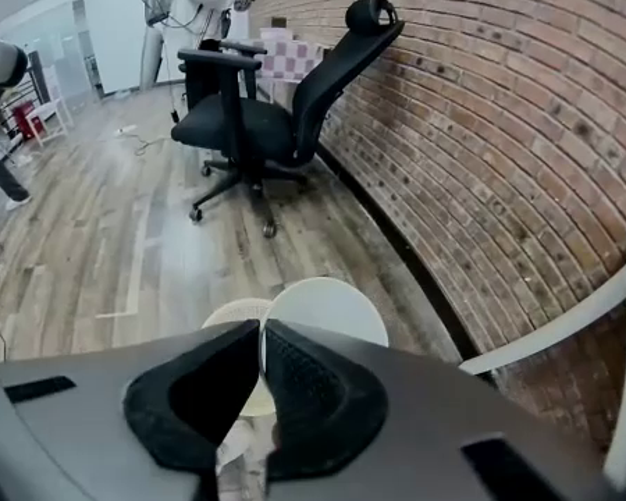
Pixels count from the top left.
- Where in the image do you see the black office chair, and how far from the camera (in millimetres)?
- (262, 114), 825 millimetres
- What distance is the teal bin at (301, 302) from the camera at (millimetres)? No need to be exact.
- I can't see the teal bin here.
- bin visible?
- yes
